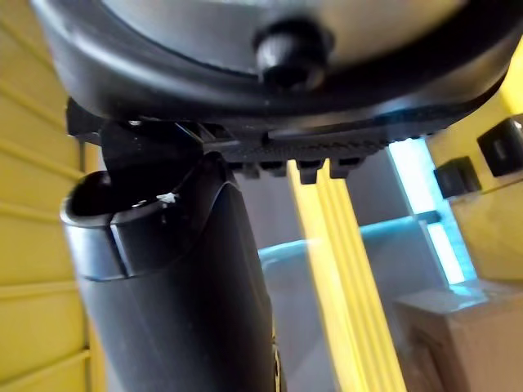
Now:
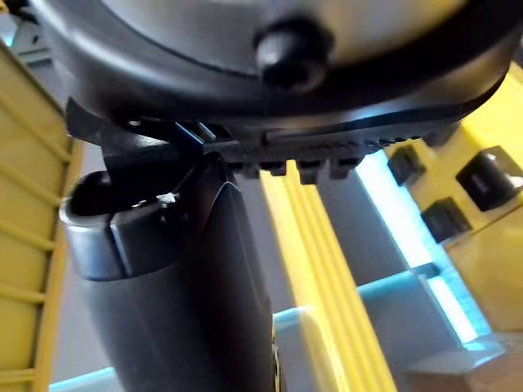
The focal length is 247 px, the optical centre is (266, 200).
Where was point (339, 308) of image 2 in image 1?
[352, 266]
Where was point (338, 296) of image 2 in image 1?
[353, 256]
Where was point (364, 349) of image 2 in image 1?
[370, 298]
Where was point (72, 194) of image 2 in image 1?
on the gripper
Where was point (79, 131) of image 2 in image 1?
on the gripper
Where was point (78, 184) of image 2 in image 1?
on the gripper
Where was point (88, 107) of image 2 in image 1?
on the gripper
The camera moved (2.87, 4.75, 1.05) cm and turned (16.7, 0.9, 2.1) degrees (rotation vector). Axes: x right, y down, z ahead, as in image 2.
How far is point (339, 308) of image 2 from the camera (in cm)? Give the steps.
Match in image 1: (352, 266)
Lens distortion: small
Without the rotation = (352, 266) rotated by (-16.7, -0.9, -2.1) degrees = (363, 348)
Shift in y = 348 - 308 = 40 px
Pixels from centre = 348 - 200 = 148 px
Depth = (focal length · move down - pixels from centre · move ahead) / shift = (247 · 4.75 - 148 · 1.05) / 40 = (1173.25 - 155.4) / 40 = 1017.85 / 40 = 25.4 cm
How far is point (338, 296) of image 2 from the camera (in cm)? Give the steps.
Match in image 1: (353, 256)
Lens distortion: small
Without the rotation = (353, 256) rotated by (-16.7, -0.9, -2.1) degrees = (362, 335)
Shift in y = 335 - 296 = 39 px
Pixels from centre = 335 - 200 = 135 px
Depth = (focal length · move down - pixels from centre · move ahead) / shift = (247 · 4.75 - 135 · 1.05) / 39 = (1173.25 - 141.75) / 39 = 1031.5 / 39 = 26.4 cm
